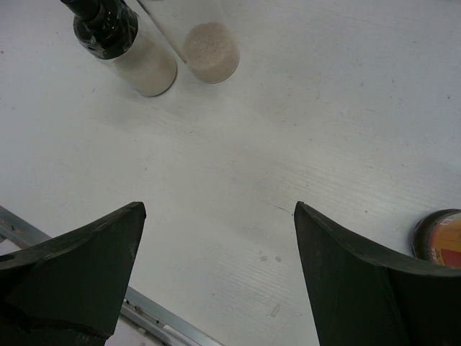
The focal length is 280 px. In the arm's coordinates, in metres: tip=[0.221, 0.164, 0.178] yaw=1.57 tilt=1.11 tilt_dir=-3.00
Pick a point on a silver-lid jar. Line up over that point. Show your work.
Silver-lid jar: pixel (210, 50)
Where the gripper would land: (263, 222)
Gap right in the picture ≈ -0.042 m
Gap up in the picture ≈ 0.168 m
Picture right, in the arm's axes = (cos(yaw), sin(yaw)) = (cos(1.57), sin(1.57)) = (0.001, 1.000)
Picture up, in the arm's axes = (-sin(yaw), cos(yaw)) = (-1.000, 0.001)
Move = gap right × picture right + gap up × picture up = -0.042 × (0.001, 1.000) + 0.168 × (-1.000, 0.001) = (-0.168, -0.042) m
Goal = tip + move = (0.221, 0.164) + (-0.168, -0.042) = (0.053, 0.122) m
Length of the move = √((-0.168)² + (-0.042)²) = 0.173 m
Lined up before moving (within 0.02 m)? 0.173 ≥ 0.02, so no
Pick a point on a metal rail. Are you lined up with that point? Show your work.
Metal rail: pixel (158, 321)
Where the gripper would land: (263, 222)
Gap right in the picture ≈ -0.122 m
Gap up in the picture ≈ -0.112 m
Picture right, in the arm's axes = (cos(yaw), sin(yaw)) = (cos(1.57), sin(1.57)) = (0.001, 1.000)
Picture up, in the arm's axes = (-sin(yaw), cos(yaw)) = (-1.000, 0.001)
Move = gap right × picture right + gap up × picture up = -0.122 × (0.001, 1.000) + (-0.112) × (-1.000, 0.001) = (0.112, -0.122) m
Goal = tip + move = (0.221, 0.164) + (0.112, -0.122) = (0.333, 0.042) m
Length of the move = √(0.112² + (-0.122)²) = 0.166 m
Lined up (within 0.02 m)? 0.166 ≥ 0.02, so no
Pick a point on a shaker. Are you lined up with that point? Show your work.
Shaker: pixel (122, 43)
Where the gripper would land: (263, 222)
Gap right in the picture ≈ -0.120 m
Gap up in the picture ≈ 0.165 m
Picture right, in the arm's axes = (cos(yaw), sin(yaw)) = (cos(1.57), sin(1.57)) = (0.001, 1.000)
Picture up, in the arm's axes = (-sin(yaw), cos(yaw)) = (-1.000, 0.001)
Move = gap right × picture right + gap up × picture up = -0.120 × (0.001, 1.000) + 0.165 × (-1.000, 0.001) = (-0.165, -0.120) m
Goal = tip + move = (0.221, 0.164) + (-0.165, -0.120) = (0.056, 0.044) m
Length of the move = √((-0.165)² + (-0.120)²) = 0.204 m
Lined up (within 0.02 m)? 0.204 ≥ 0.02, so no
